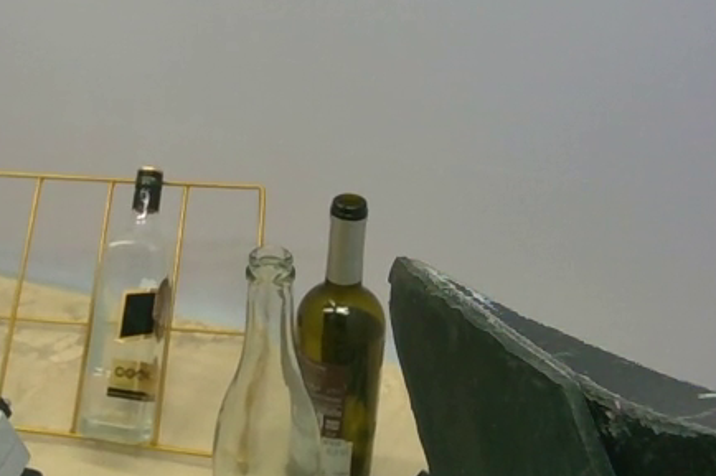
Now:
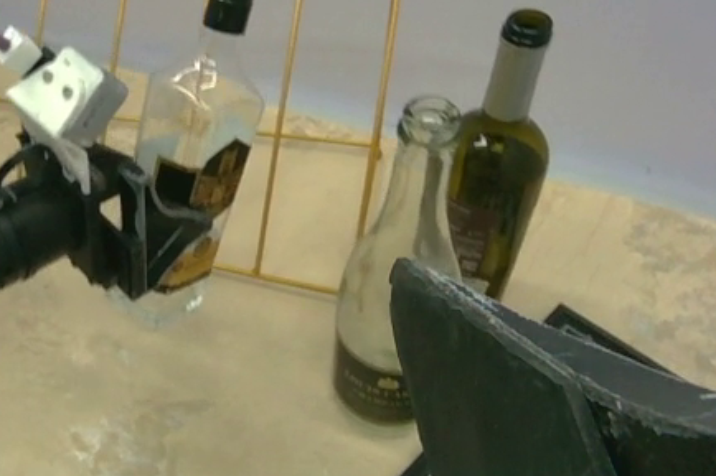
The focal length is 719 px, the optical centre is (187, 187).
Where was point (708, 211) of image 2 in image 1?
hidden
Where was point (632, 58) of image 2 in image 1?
[459, 254]
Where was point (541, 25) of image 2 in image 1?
[358, 203]
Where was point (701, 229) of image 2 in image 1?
hidden
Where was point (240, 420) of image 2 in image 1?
out of view
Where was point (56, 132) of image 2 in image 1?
out of view
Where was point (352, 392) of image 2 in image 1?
out of view
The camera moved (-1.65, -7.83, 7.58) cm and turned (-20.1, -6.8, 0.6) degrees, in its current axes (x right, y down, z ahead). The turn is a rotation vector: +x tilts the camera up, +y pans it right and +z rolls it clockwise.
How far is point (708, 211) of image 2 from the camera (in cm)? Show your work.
Same point in image 1: hidden, so can't triangulate
Depth ~ 67.8 cm
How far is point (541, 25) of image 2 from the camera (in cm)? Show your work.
Same point in image 1: (358, 203)
Lens distortion: small
Without the rotation = (358, 203) rotated by (20.1, 6.8, -0.6) degrees = (464, -65)
Disparity in y = -65 - 25 = -90 px
Pixels from centre = -65 - 187 = -252 px
Depth = (focal length * move down - pixels from centre * move ahead) / disparity = (719 * (-7.83) - (-252) * 7.58) / (-90) = (-5629.77 - (-1910.16)) / (-90) = -3719.61 / (-90) = 41.3 cm
